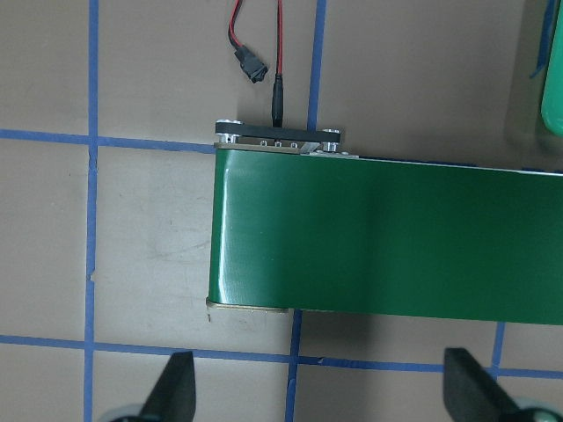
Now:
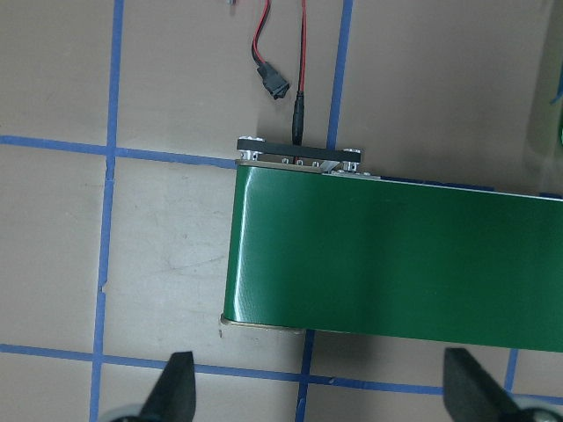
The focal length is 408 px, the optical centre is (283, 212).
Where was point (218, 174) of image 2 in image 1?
[201, 160]
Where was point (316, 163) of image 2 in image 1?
[294, 144]
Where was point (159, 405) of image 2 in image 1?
on the gripper
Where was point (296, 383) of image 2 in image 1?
[286, 364]
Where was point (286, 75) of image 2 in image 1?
[263, 58]
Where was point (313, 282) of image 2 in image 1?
[296, 263]
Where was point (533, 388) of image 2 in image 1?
[520, 362]
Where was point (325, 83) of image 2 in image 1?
[303, 64]
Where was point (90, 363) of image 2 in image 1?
[82, 351]
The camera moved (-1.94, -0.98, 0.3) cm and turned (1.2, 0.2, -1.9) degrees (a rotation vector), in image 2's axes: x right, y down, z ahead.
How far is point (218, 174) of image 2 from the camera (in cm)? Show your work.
In image 1: (201, 160)
Lens distortion: small
With the camera's turn undone = (201, 160) rotated by (-1.2, -0.2, 1.9) degrees = (201, 166)
Disparity in x = 201 − 218 = -17 px
Pixels from centre = 201 − 283 = -82 px
Depth = (focal length × move right − pixels from centre × move ahead) ÷ disparity = (408 × (-1.94) − (-82) × 0.3) ÷ (-17) = (-791.52 − (-24.6)) ÷ (-17) = -766.92 ÷ (-17) = 45.1 cm
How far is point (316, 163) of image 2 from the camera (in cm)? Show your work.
In image 1: (294, 144)
Lens distortion: small
With the camera's turn undone = (294, 144) rotated by (-1.2, -0.2, 1.9) degrees = (295, 153)
Disparity in x = 295 − 316 = -21 px
Pixels from centre = 295 − 283 = 12 px
Depth = (focal length × move right − pixels from centre × move ahead) ÷ disparity = (408 × (-1.94) − 12 × 0.3) ÷ (-21) = (-791.52 − 3.6) ÷ (-21) = -795.12 ÷ (-21) = 37.9 cm
